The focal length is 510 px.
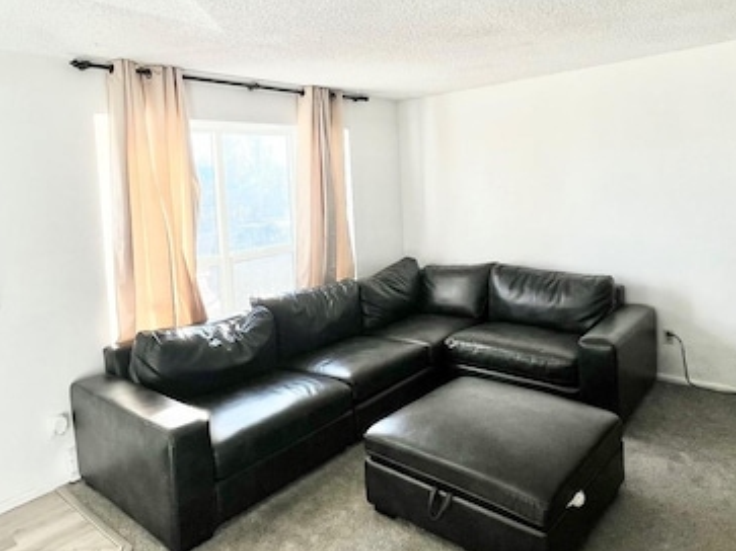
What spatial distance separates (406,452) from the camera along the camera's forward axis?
233 cm

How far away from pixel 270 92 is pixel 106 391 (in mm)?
2339

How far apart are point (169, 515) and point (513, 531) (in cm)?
141

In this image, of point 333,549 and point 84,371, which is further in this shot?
point 84,371

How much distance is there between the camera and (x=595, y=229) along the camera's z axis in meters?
3.88

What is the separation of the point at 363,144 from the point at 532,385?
8.18 ft

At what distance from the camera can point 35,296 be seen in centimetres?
267

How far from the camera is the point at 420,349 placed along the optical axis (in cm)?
354

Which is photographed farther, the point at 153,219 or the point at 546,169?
the point at 546,169

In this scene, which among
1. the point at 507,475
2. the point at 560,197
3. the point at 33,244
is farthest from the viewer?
the point at 560,197

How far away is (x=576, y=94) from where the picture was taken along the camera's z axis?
3.73 metres

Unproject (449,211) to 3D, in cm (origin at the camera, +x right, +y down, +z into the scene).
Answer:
(75, -63, 469)

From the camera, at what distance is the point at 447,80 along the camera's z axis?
378 centimetres

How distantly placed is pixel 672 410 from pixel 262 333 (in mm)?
2613

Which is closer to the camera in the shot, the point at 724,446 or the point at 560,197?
the point at 724,446

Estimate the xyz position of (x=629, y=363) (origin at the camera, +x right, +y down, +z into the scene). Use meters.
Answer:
(1.56, 0.49, 3.18)

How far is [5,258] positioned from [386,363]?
220 cm

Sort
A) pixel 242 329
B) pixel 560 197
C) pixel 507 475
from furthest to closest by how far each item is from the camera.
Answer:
pixel 560 197 → pixel 242 329 → pixel 507 475

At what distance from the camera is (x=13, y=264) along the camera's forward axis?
8.44ft

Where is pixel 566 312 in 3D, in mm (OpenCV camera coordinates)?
(1388, 228, 3671)

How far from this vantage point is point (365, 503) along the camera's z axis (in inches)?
103

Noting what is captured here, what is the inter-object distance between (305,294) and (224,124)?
53.5 inches

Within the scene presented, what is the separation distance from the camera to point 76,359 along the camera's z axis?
2.87 metres
